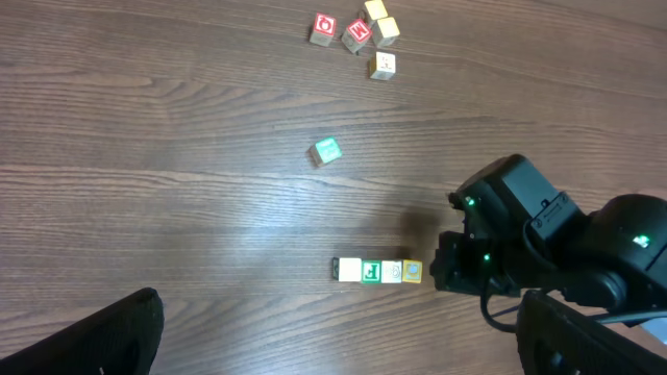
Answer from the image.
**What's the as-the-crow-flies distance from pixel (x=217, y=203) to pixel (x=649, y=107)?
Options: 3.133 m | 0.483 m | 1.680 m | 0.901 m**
0.901 m

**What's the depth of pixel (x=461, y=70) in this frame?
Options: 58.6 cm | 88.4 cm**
58.6 cm

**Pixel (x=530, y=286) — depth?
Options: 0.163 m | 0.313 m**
0.313 m

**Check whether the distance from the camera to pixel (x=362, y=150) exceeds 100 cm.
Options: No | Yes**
No

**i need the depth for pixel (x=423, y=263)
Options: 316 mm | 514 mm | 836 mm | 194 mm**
514 mm

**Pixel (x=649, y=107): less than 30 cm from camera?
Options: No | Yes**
No

